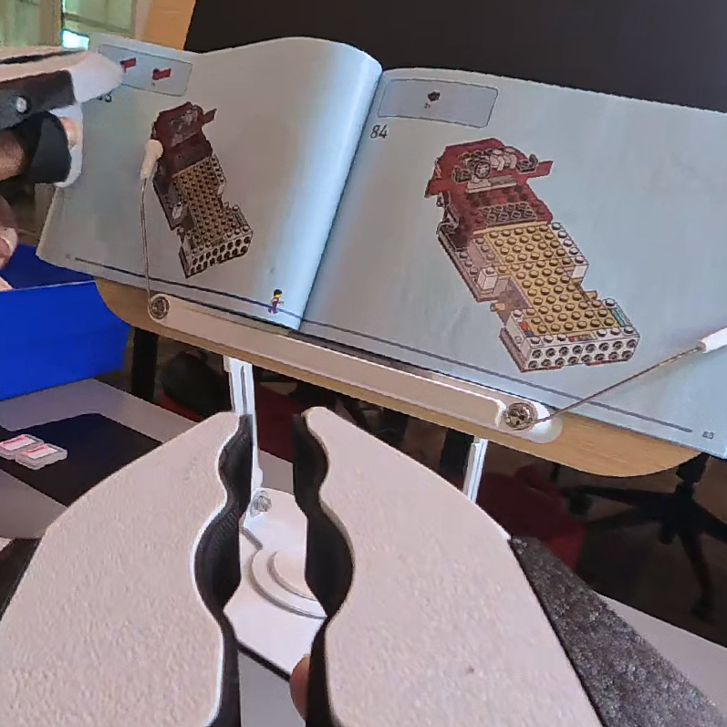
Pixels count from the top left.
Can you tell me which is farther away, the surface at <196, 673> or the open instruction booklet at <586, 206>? the open instruction booklet at <586, 206>
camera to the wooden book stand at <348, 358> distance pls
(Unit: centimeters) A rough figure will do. 34 cm
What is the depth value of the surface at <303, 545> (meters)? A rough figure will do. 0.46 m
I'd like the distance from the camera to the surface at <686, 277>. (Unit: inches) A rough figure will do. 12 in
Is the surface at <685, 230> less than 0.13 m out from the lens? nope
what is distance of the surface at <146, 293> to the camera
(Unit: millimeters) 397 mm
